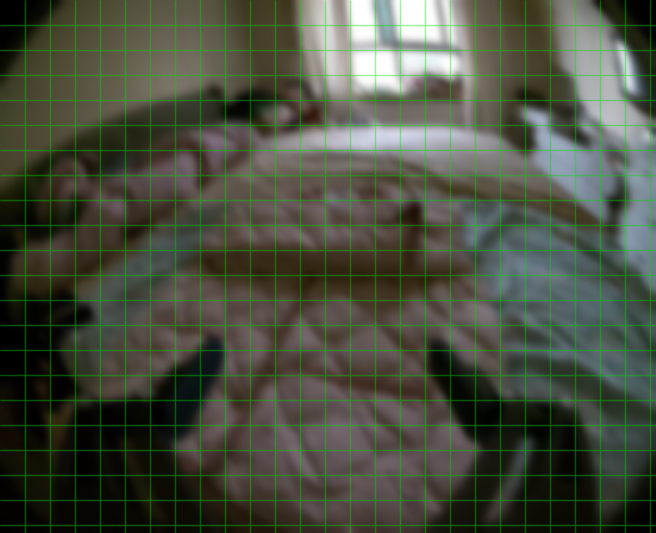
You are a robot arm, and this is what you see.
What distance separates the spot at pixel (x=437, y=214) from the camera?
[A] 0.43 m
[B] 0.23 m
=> A
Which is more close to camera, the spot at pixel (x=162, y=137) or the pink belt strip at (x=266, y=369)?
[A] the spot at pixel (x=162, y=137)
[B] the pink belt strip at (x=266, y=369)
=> B
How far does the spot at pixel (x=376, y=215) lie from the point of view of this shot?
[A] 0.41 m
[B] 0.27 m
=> A
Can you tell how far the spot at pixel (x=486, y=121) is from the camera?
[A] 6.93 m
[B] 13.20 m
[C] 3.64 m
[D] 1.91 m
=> D
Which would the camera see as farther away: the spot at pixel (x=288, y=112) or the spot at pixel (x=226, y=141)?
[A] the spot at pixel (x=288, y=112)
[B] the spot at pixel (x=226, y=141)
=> A
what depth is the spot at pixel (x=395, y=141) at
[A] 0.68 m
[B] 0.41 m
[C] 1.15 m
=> C
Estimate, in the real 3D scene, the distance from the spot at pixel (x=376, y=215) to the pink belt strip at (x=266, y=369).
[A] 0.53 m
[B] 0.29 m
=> B
